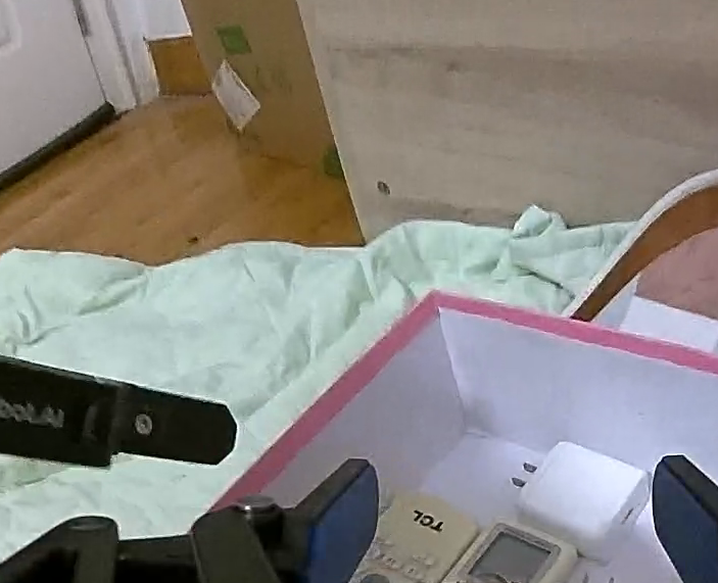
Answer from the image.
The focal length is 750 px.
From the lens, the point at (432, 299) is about 42.9 cm away.
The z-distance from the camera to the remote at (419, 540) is 40.3 cm.
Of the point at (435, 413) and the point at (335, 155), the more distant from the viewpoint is the point at (335, 155).
